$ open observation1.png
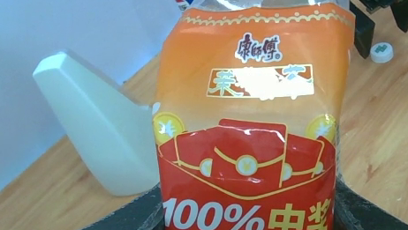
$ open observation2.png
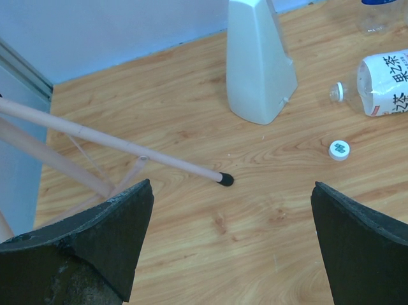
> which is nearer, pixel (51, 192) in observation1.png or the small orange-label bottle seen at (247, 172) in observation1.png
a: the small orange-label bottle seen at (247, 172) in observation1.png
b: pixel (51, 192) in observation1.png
a: the small orange-label bottle seen at (247, 172) in observation1.png
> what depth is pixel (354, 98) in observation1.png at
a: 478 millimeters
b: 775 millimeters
a: 478 millimeters
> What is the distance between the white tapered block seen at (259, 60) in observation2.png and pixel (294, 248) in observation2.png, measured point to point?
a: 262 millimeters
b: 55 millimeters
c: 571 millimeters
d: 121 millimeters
a: 262 millimeters
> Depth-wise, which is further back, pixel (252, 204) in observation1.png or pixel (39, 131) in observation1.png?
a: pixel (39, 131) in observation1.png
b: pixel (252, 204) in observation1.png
a: pixel (39, 131) in observation1.png
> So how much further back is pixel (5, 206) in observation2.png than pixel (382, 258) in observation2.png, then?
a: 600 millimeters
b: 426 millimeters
b: 426 millimeters
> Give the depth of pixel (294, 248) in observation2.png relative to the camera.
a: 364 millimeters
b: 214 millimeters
a: 364 millimeters
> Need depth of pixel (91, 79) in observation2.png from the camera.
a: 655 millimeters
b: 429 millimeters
a: 655 millimeters
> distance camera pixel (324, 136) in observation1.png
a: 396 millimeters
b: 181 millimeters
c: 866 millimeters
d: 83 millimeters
d: 83 millimeters
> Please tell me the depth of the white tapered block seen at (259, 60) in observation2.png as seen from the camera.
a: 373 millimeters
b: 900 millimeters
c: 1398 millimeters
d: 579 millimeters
a: 373 millimeters
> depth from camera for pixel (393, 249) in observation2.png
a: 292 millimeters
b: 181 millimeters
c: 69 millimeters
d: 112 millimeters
c: 69 millimeters
